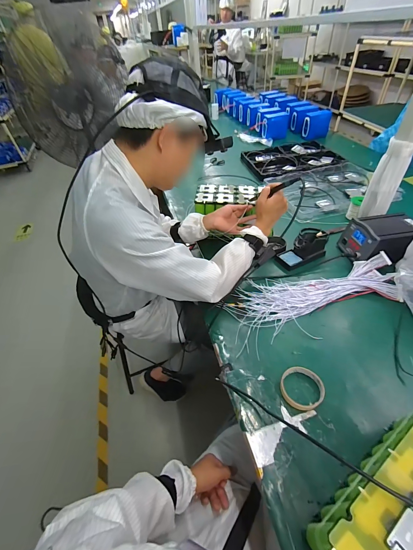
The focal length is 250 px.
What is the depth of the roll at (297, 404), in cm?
52.6
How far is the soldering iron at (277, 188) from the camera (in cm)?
70.4
